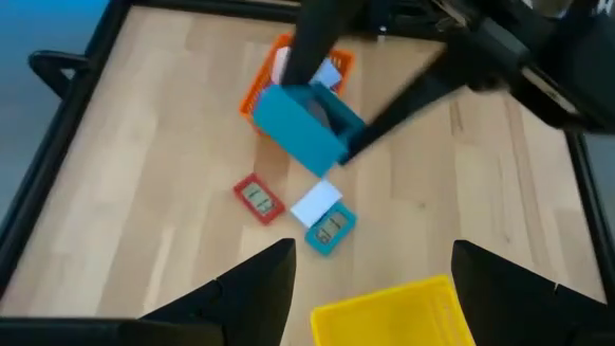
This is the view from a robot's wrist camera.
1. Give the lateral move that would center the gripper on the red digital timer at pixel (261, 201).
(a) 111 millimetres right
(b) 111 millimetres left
b
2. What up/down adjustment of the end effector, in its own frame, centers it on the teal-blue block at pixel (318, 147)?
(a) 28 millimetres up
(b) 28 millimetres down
a
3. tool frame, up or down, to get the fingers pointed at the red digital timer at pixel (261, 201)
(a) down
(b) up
a
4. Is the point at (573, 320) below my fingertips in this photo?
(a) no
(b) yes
b
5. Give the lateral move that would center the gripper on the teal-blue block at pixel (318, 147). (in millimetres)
19 millimetres left
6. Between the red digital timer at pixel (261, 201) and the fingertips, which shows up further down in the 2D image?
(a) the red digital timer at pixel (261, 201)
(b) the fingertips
b
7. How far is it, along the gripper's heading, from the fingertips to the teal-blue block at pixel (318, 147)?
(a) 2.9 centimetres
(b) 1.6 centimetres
a
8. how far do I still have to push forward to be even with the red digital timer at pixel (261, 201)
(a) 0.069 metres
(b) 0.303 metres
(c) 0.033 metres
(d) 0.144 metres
b
